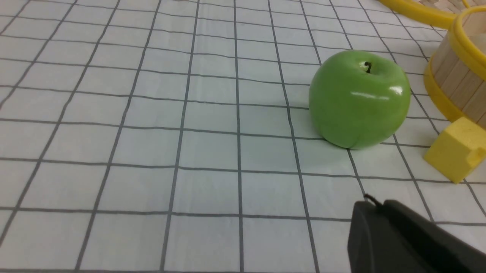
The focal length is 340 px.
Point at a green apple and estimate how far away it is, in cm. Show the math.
Location: (360, 85)
Edge pixels: (310, 85), (406, 115)
Span in pixels = sqrt((406 - 310)^2 + (115 - 85)^2) = 101 px
Physical span ≈ 7.6 cm
Depth = focal length * physical span / span in pixels = 340 * 7.6 / 101 = 25.6 cm
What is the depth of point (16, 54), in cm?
32.2
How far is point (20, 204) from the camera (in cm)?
21.9
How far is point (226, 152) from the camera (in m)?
0.274
